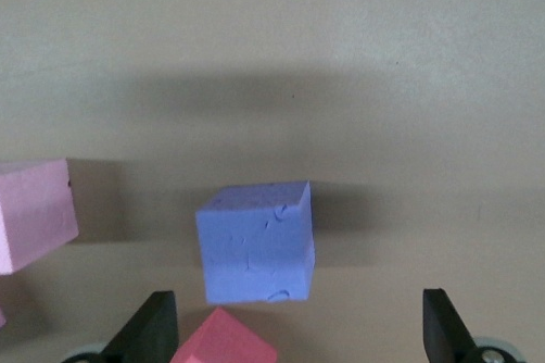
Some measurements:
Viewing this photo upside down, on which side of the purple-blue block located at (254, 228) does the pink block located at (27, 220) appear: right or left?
Right
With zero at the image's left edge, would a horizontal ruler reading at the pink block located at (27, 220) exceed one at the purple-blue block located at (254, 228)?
No
